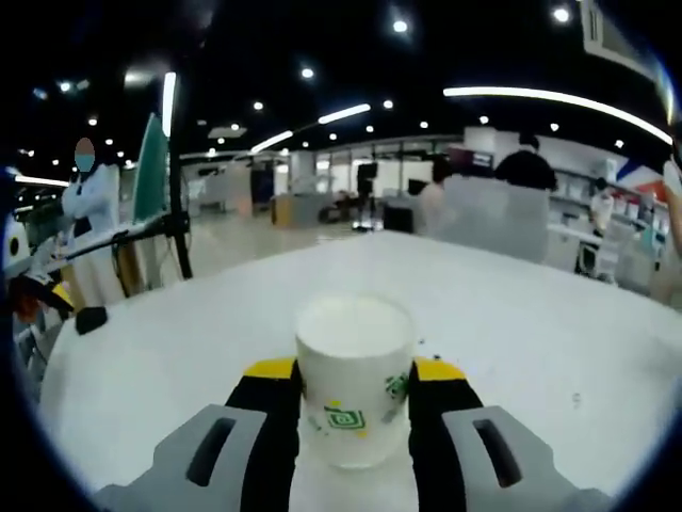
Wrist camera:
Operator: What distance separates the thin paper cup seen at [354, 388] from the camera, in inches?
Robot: Close to 3.1 in.
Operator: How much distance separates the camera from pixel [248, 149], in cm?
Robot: 492.8 cm or so.
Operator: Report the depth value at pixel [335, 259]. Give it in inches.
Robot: 23.6 in.
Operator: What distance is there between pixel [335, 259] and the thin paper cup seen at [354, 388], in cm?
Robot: ~52.5 cm
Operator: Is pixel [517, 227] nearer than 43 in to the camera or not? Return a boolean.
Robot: true
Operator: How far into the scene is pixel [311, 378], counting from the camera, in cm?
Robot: Approximately 8.3 cm.
